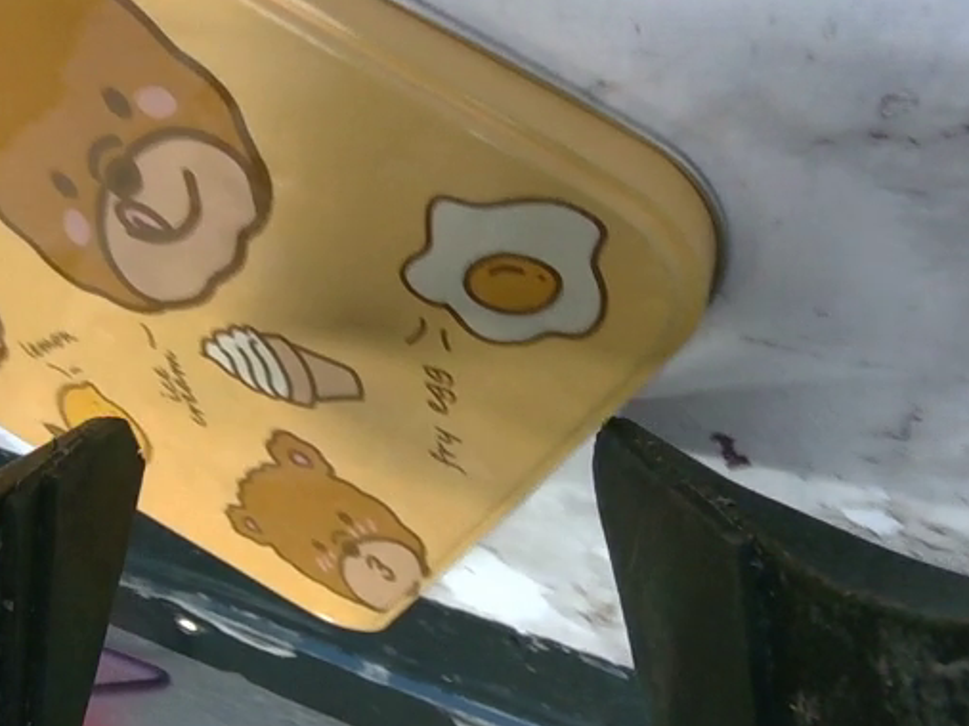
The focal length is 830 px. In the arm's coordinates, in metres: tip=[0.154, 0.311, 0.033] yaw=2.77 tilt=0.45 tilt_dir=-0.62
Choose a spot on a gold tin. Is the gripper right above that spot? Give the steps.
Gold tin: at (211, 211)
Spot straight below the gripper: (390, 393)
Offset right in the image ~ -0.034 m
Offset up in the image ~ 0.032 m
Image right, in the arm's axes = (cos(yaw), sin(yaw)) = (cos(2.77), sin(2.77)) = (-0.932, 0.363)
Image up, in the arm's axes = (-sin(yaw), cos(yaw)) = (-0.363, -0.932)
Move = offset right * image right + offset up * image up = -0.034 * (-0.932, 0.363) + 0.032 * (-0.363, -0.932) = (0.020, -0.042) m
New position = tip + move = (0.154, 0.311) + (0.020, -0.042) = (0.174, 0.269) m
Length of the move = sqrt(0.020**2 + (-0.042)**2) = 0.047 m
Lined up (within 0.02 m)? 0.047 >= 0.02, so no
